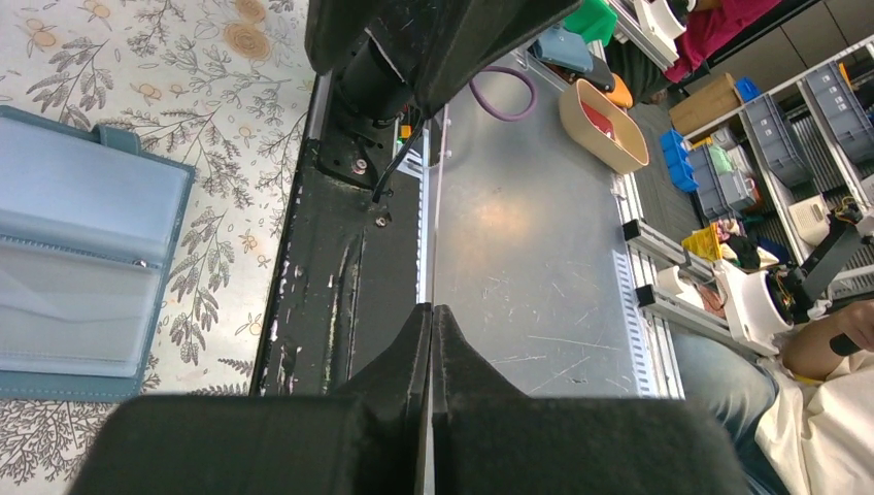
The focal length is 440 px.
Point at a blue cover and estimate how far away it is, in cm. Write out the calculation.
Location: (62, 229)
Opposite edges: (96, 126), (96, 400)
Apparent size = 400 - 126 = 274 px
Actual size: about 16.6 cm
Depth = focal length * actual size / apparent size = 440 * 16.6 / 274 = 26.7 cm
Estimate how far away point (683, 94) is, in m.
4.051
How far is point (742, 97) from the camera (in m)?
3.515
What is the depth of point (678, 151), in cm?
343.4
